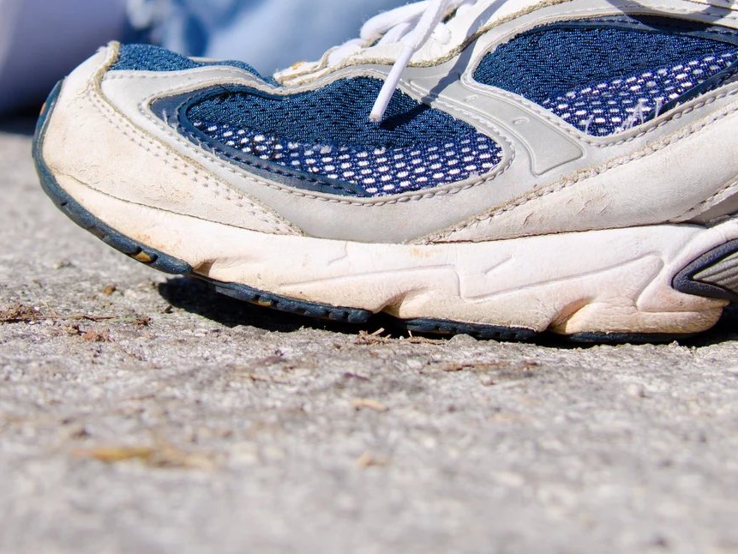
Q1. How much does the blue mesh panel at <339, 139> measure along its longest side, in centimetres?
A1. 8.3

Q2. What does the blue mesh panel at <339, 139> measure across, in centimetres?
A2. 2.9

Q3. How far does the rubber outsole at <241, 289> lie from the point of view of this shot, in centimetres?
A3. 45.4

